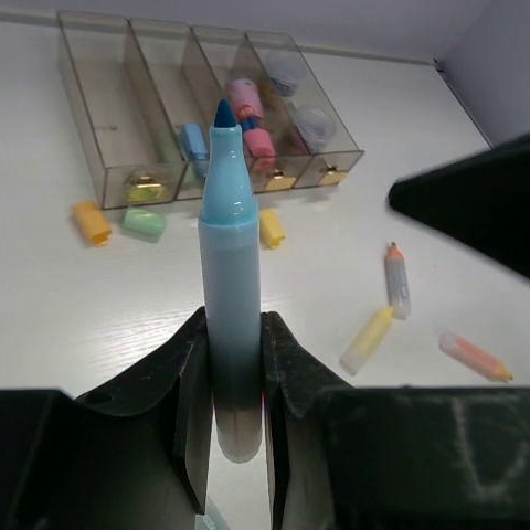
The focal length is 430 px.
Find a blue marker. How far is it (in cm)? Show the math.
Location: (229, 237)
Edges: (203, 282), (258, 281)
Span in the image = sqrt((258 - 203)^2 + (282 - 281)^2) = 55 px
Real span ≈ 1.3 cm
Depth = focal length * real span / span in the image = 430 * 1.3 / 55 = 10.2 cm
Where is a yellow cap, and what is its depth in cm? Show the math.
Location: (94, 226)
Edges: (82, 202), (104, 245)
Span in the image = sqrt((104 - 82)^2 + (245 - 202)^2) = 48 px
Real span ≈ 4.6 cm
Depth = focal length * real span / span in the image = 430 * 4.6 / 48 = 41.2 cm
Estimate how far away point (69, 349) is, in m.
0.362
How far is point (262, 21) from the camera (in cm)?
68.6
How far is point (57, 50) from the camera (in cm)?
50.8
